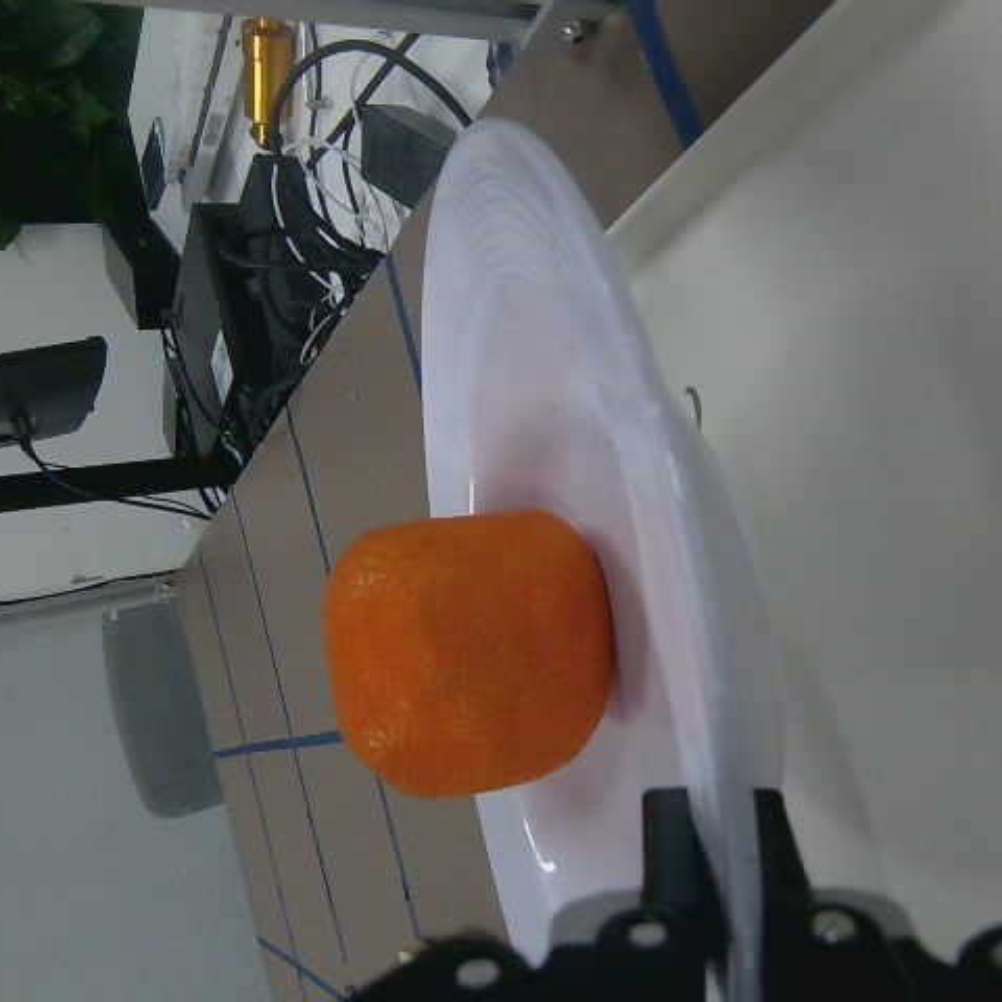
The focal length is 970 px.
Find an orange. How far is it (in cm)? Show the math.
Location: (466, 625)
Opposite edges: (331, 673), (612, 633)
Apparent size = sqrt((612 - 331)**2 + (673 - 633)**2) = 284 px
Actual size ~ 7.0 cm
Depth = focal length * actual size / apparent size = 970 * 7.0 / 284 = 23.9 cm
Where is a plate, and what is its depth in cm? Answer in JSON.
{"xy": [550, 412], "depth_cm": 24.5}
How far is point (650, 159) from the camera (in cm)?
30.6
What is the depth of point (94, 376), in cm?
95.4
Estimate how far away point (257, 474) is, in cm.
79.7
